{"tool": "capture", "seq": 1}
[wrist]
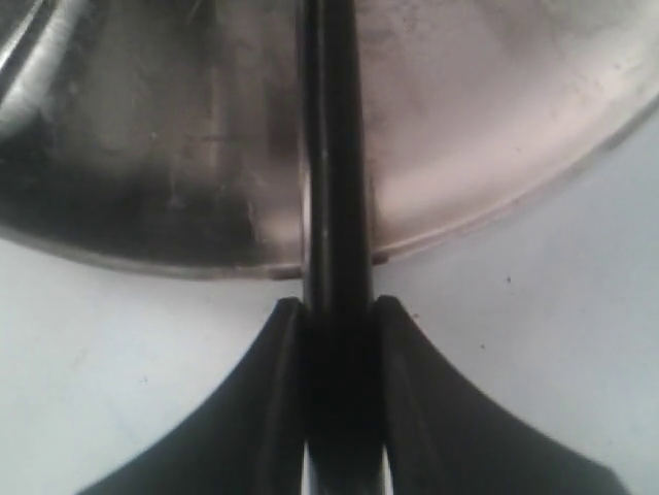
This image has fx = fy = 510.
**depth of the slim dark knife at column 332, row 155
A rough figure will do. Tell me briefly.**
Around 12 centimetres.

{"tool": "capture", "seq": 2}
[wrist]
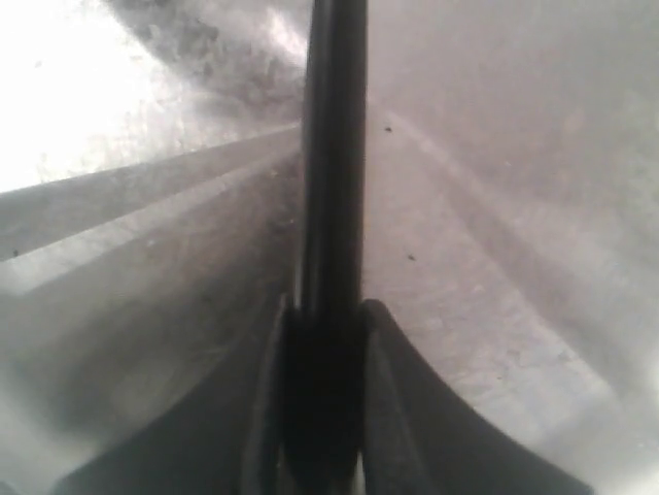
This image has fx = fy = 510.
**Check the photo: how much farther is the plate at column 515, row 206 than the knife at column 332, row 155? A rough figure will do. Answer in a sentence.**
Depth difference is 3 centimetres.

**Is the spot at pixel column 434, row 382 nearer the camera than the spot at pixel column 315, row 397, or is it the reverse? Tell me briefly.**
Looks like the spot at pixel column 434, row 382.

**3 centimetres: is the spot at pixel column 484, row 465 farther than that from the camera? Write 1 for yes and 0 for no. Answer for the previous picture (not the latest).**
1

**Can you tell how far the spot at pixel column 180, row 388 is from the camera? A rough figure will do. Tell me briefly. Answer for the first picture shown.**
About 14 centimetres from the camera.

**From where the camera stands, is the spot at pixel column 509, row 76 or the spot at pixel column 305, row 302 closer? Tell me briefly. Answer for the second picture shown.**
Should be the spot at pixel column 305, row 302.

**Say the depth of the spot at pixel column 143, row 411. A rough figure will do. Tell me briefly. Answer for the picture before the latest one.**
Somewhere near 14 centimetres.

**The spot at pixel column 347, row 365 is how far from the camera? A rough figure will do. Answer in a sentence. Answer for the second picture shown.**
The spot at pixel column 347, row 365 sits about 11 centimetres away.

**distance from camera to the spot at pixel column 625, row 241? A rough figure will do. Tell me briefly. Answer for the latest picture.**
Maybe 14 centimetres.

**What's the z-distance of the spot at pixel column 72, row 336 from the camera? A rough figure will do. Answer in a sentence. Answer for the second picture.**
It's roughly 13 centimetres from the lens.

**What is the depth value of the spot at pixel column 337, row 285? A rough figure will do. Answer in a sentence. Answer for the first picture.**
The depth is 11 centimetres.

